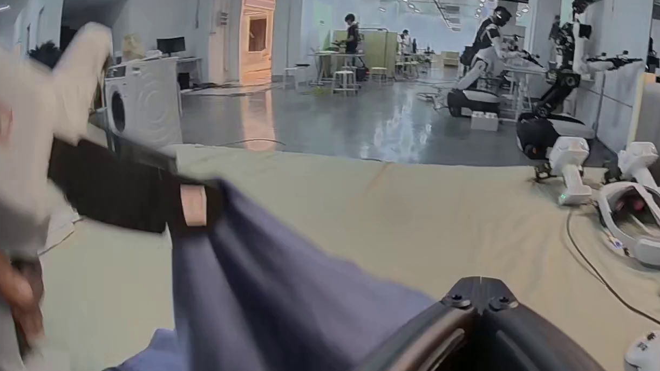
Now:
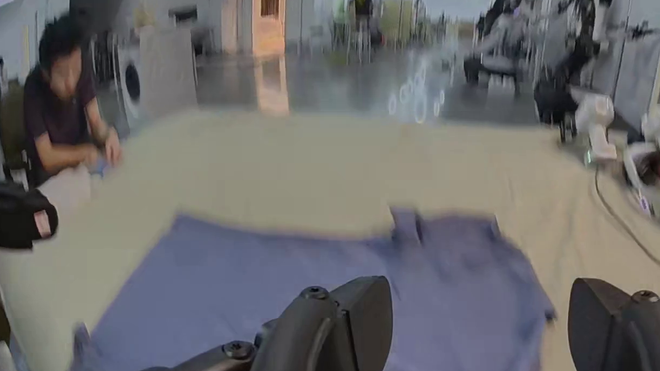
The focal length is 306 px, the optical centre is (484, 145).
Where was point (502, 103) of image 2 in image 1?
[485, 134]
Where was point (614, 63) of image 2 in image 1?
[596, 92]
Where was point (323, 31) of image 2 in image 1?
[309, 63]
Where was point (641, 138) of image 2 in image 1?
[618, 174]
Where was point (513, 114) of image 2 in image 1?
[497, 144]
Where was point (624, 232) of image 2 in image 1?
[594, 277]
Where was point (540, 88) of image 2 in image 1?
[522, 120]
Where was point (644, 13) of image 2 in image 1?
[624, 43]
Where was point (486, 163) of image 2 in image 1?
[456, 207]
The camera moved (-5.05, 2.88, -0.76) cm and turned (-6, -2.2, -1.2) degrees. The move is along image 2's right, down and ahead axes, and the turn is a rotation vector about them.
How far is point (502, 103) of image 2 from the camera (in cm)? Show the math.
In image 1: (485, 134)
Lens distortion: small
Corrected for the turn = (485, 134) rotated by (6, 2.2, 1.2) degrees = (497, 102)
Disparity in x = 497 − 502 = -5 px, too small to triangulate
Depth by eye ≈ 340.2 cm
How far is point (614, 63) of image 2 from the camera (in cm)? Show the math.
In image 1: (596, 92)
Lens distortion: too large to triangulate
Depth by eye ≈ 342.7 cm
